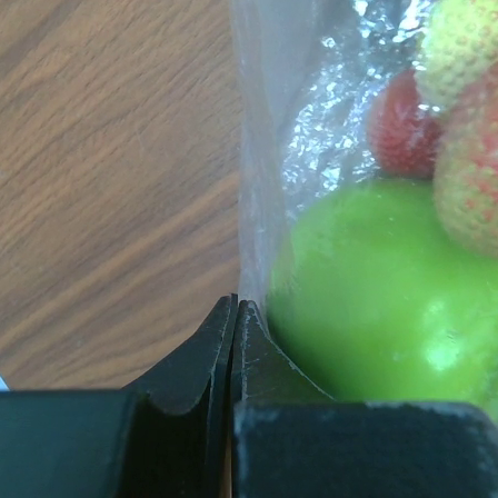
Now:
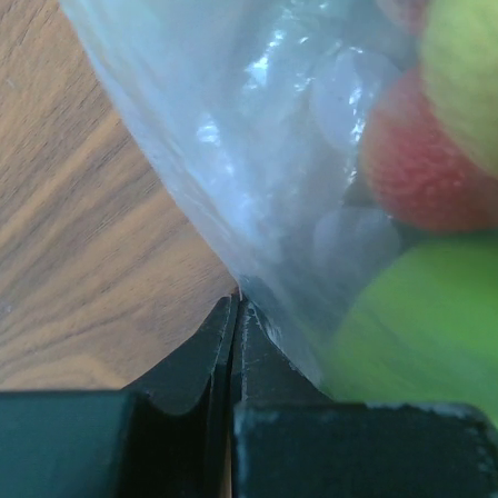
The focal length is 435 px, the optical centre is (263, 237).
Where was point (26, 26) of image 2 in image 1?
[147, 122]
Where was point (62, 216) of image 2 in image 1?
[149, 268]
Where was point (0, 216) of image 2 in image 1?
[89, 263]
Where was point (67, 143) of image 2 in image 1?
[164, 211]
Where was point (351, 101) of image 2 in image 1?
hidden
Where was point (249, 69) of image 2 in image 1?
[325, 173]
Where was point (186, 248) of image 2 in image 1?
[255, 300]
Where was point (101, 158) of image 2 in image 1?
[193, 225]
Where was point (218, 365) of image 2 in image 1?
on the gripper
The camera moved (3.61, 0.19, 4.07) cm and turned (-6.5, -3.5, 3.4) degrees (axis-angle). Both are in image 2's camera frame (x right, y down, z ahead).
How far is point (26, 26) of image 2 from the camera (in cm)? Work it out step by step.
Match in image 1: (147, 122)
Lens distortion: small
Corrected for the turn = (147, 122) rotated by (6.5, 3.5, -3.4) degrees = (163, 76)
Disparity in x = 163 - 26 = 137 px
Pixels from centre = 163 - 263 = -100 px
Depth = (focal length * move right - pixels from centre * move ahead) / disparity = (435 * 3.61 - (-100) * 4.07) / 137 = (1570.35 - (-407)) / 137 = 1977.35 / 137 = 14.4 cm
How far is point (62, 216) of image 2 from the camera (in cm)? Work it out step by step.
Match in image 1: (149, 268)
Lens distortion: small
Corrected for the turn = (149, 268) rotated by (6.5, 3.5, -3.4) degrees = (178, 224)
Disparity in x = 178 - 62 = 116 px
Pixels from centre = 178 - 263 = -85 px
Depth = (focal length * move right - pixels from centre * move ahead) / disparity = (435 * 3.61 - (-85) * 4.07) / 116 = (1570.35 - (-345.95)) / 116 = 1916.3 / 116 = 16.5 cm
